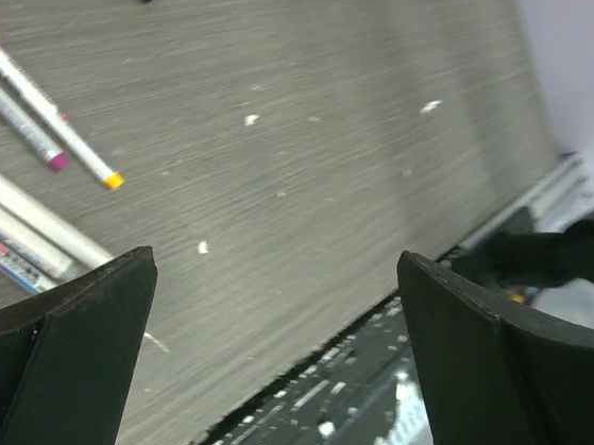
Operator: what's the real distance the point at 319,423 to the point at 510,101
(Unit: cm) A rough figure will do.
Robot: 49
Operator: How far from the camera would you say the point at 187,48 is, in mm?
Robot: 292
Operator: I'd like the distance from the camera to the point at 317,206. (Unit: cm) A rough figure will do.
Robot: 35
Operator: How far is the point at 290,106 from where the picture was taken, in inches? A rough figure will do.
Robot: 14
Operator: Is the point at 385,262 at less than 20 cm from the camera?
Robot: No
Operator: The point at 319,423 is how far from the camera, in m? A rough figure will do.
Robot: 0.34
